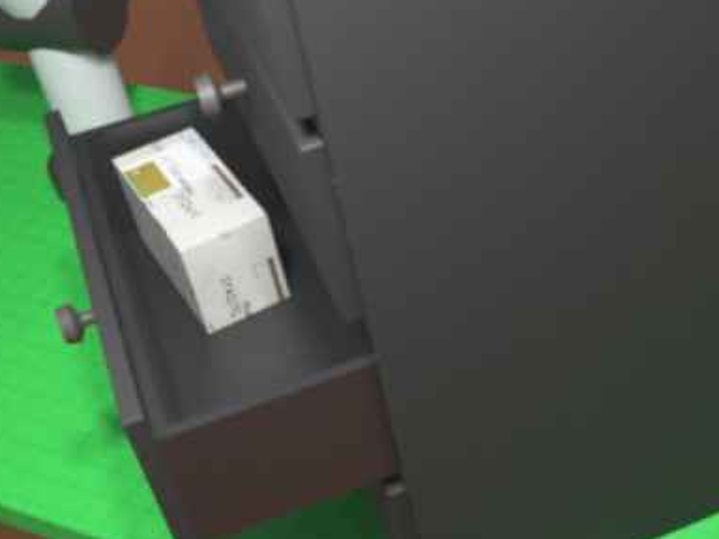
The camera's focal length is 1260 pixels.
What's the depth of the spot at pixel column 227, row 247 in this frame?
I'd say 859 mm.
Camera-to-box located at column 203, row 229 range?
Close to 856 mm.
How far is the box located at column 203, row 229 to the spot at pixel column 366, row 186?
I get 267 mm.
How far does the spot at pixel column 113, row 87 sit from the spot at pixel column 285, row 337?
They're about 461 mm apart.
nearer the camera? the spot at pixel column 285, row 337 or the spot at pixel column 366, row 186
Looks like the spot at pixel column 366, row 186.
